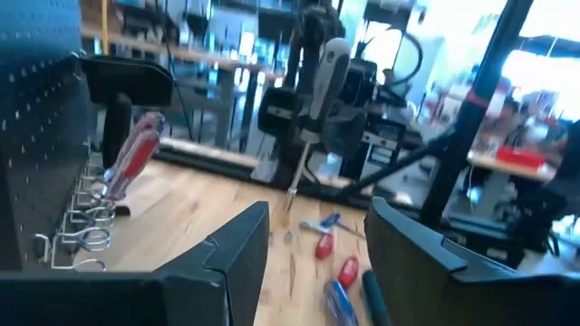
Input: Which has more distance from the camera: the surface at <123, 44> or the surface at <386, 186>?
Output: The surface at <123, 44>
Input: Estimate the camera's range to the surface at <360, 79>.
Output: Approximately 36 cm
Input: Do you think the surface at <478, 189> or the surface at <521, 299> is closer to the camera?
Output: The surface at <521, 299>
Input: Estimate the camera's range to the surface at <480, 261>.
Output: Approximately 6 cm
